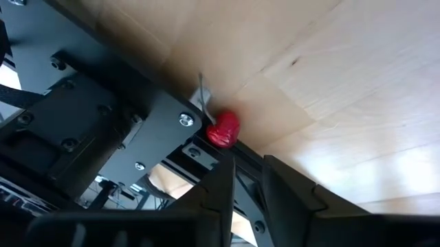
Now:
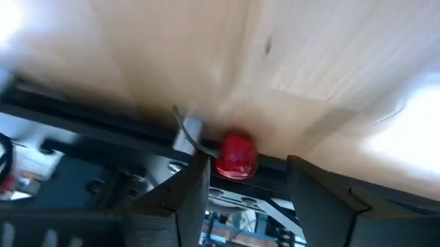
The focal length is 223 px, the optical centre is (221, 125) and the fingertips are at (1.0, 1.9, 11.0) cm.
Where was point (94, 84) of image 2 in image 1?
[144, 29]
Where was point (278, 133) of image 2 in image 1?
[257, 123]
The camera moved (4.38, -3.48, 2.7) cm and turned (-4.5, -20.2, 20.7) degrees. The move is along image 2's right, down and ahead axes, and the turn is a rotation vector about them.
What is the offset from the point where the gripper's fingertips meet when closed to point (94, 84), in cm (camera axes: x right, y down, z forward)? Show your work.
Same point in image 1: (144, 29)
Lens distortion: small
Without the rotation = (144, 29) rotated by (4.5, 20.2, -20.7) degrees = (193, 35)
Shift in x = 193 − 94 = 99 px
Pixels from centre = 193 − 221 = -28 px
Depth = (focal length × move right − pixels from centre × move ahead) / shift = (223 × 4.38 − (-28) × 2.7) / 99 = (976.74 − (-75.6)) / 99 = 1052.34 / 99 = 10.6 cm
Right of the camera = (x − centre x) × depth / focal length = (94 − 221) × 10.6 / 223 = -6.0 cm
Down from the camera = (y − centre y) × depth / focal length = (84 − 125) × 10.6 / 223 = -1.9 cm
From the fingertips = (right, down, depth) − fingertips = (-6.0, -1.9, 10.6) − (1.0, 1.9, 11.0) = (-7.0, -3.8, -0.4) cm
Would the fingertips close on that exact spot? no
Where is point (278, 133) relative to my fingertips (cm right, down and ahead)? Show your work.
Same point in image 1: (257, 123)
Lens distortion: small
Without the rotation = (257, 123) rotated by (4.5, 20.2, -20.7) degrees = (338, 74)
Shift in x = 338 − 278 = 60 px
Pixels from centre = 338 − 221 = 117 px
Depth = (focal length × move right − pixels from centre × move ahead) / shift = (223 × 4.38 − 117 × 2.7) / 60 = (976.74 − 315.9) / 60 = 660.84 / 60 = 11.0 cm
Right of the camera = (x − centre x) × depth / focal length = (278 − 221) × 11.0 / 223 = 2.8 cm
Down from the camera = (y − centre y) × depth / focal length = (133 − 125) × 11.0 / 223 = 0.4 cm
From the fingertips = (right, down, depth) − fingertips = (2.8, 0.4, 11.0) − (1.0, 1.9, 11.0) = (1.8, -1.5, 0.0) cm
Would the fingertips close on that exact spot? maybe
